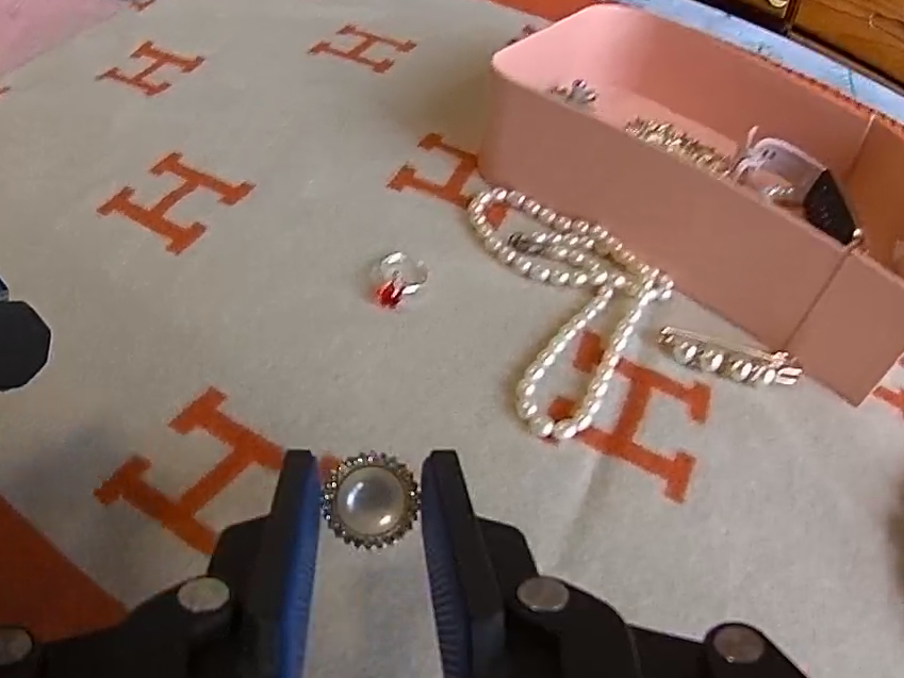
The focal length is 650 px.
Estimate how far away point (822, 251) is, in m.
0.161
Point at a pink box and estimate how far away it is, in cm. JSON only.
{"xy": [676, 196], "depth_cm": 19.0}
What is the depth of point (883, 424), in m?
0.169
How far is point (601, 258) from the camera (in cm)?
21.8
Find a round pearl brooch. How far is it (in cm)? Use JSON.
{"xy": [370, 501], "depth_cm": 12.0}
